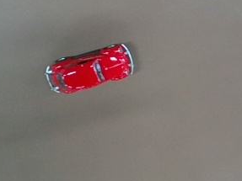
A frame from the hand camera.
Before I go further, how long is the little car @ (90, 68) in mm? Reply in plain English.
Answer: Tip to tip, the little car @ (90, 68) measures about 120 mm.
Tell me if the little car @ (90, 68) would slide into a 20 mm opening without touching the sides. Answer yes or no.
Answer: No
